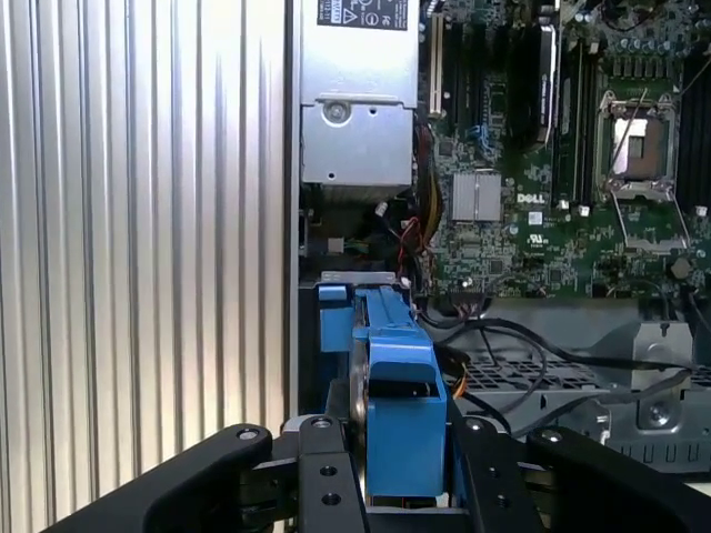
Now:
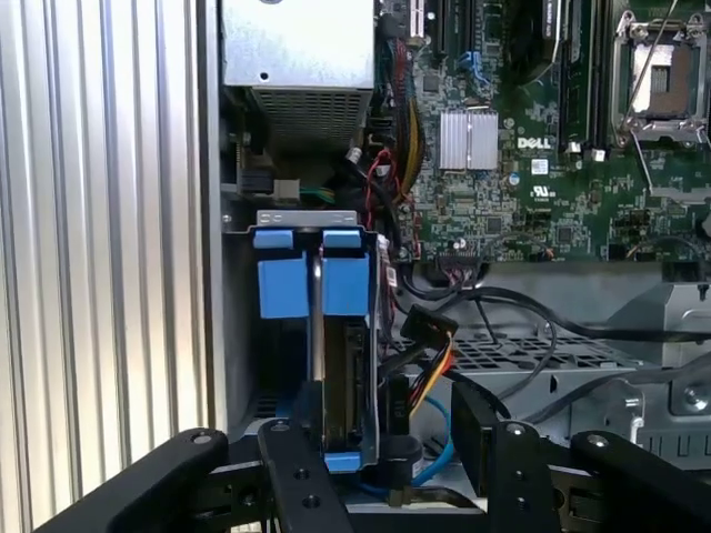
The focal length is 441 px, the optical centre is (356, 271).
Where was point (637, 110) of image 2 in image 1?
[616, 172]
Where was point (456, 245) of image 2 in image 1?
[464, 283]
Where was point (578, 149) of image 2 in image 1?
[567, 206]
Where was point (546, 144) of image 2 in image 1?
[540, 200]
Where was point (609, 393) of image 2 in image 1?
[586, 411]
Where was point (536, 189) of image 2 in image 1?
[531, 237]
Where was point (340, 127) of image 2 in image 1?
[376, 197]
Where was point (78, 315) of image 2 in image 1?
[143, 336]
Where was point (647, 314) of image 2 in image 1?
[621, 345]
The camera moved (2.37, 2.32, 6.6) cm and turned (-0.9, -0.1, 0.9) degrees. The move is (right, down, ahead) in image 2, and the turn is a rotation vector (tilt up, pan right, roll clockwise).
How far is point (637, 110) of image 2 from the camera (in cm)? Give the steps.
Match in image 1: (616, 172)
Lens distortion: small
With the camera's turn undone = (616, 172) rotated by (0.9, 0.1, -0.9) degrees = (616, 160)
Disparity in y = 160 - 110 = 50 px
Pixels from centre = 160 - 271 = -111 px
Depth = (focal length * move down - pixels from centre * move ahead) / disparity = (441 * 2.32 - (-111) * 6.6) / 50 = (1023.12 - (-732.6)) / 50 = 1755.72 / 50 = 35.1 cm
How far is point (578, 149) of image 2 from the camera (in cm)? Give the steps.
Match in image 1: (567, 206)
Lens distortion: small
With the camera's turn undone = (567, 206) rotated by (0.9, 0.1, -0.9) degrees = (567, 196)
Disparity in y = 196 - 149 = 47 px
Pixels from centre = 196 - 271 = -75 px
Depth = (focal length * move down - pixels from centre * move ahead) / disparity = (441 * 2.32 - (-75) * 6.6) / 47 = (1023.12 - (-495)) / 47 = 1518.12 / 47 = 32.3 cm
